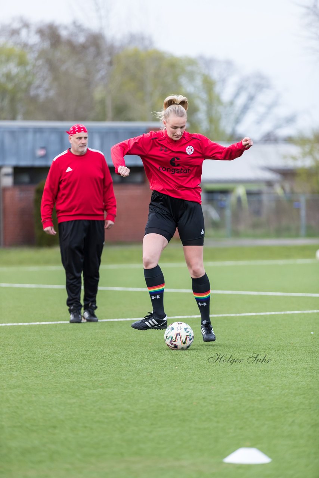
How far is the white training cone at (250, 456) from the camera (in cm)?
576.6
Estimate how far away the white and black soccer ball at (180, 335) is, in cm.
1086.7
